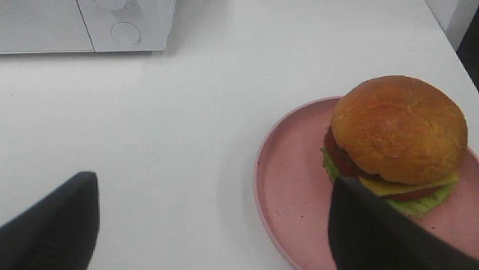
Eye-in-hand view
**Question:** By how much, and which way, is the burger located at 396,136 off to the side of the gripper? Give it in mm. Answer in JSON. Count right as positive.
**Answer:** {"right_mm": 141}

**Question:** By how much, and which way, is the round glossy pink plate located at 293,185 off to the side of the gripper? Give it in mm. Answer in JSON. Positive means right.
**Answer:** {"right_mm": 75}

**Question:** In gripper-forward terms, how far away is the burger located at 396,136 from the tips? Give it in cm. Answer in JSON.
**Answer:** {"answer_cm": 18.1}

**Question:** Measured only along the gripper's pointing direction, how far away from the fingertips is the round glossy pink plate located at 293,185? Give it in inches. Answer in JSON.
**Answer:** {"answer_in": 9.0}

